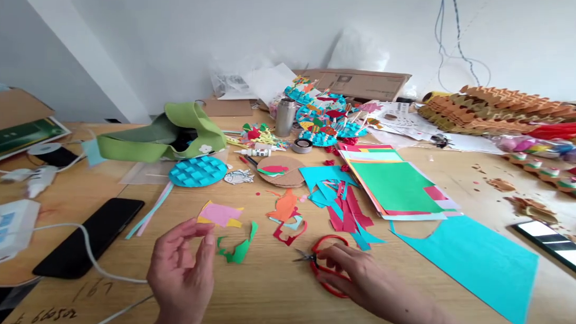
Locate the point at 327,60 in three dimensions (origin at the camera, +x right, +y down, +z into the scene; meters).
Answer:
(0.210, -0.736, 0.876)

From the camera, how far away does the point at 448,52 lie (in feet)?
2.641

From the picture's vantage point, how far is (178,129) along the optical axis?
0.445 meters

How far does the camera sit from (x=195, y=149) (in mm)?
404

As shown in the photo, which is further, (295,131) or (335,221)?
(295,131)

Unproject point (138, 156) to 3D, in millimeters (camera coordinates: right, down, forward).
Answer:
(-322, -16, 327)

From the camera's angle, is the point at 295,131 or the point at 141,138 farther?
the point at 295,131

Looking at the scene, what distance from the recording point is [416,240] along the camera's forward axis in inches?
15.27

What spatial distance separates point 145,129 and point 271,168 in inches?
13.71

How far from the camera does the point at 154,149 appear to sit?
1.118 ft

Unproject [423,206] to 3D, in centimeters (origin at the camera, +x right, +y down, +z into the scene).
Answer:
(33.5, 14.6, 44.9)

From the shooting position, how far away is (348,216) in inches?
16.14

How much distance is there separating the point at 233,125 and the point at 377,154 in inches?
22.36

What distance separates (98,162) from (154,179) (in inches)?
6.80

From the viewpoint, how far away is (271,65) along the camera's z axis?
814 millimetres

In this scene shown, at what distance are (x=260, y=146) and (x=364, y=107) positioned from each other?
41.8 centimetres

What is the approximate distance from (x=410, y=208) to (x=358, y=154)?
238 mm

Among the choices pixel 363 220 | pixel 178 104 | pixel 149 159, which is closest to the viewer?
pixel 178 104

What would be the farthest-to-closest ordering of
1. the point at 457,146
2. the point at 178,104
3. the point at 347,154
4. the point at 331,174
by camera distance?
1. the point at 457,146
2. the point at 347,154
3. the point at 331,174
4. the point at 178,104

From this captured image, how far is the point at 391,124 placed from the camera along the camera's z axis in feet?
2.651

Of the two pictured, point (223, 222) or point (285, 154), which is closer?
point (223, 222)

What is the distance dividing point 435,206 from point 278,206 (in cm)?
39.3

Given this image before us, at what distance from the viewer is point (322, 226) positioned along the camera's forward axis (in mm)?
378
